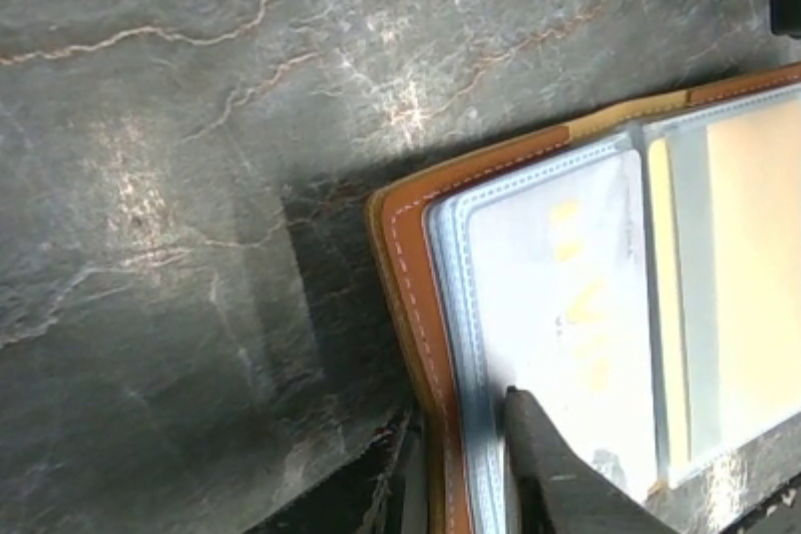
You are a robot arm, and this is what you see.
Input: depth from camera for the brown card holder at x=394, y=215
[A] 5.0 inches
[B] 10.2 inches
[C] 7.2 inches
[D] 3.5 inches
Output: [A]
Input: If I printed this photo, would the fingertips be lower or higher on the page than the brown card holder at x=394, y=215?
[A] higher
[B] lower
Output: [B]
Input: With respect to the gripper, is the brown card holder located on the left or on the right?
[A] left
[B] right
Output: [A]
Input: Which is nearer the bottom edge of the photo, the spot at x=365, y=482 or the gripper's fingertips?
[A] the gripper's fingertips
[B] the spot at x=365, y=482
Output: [B]
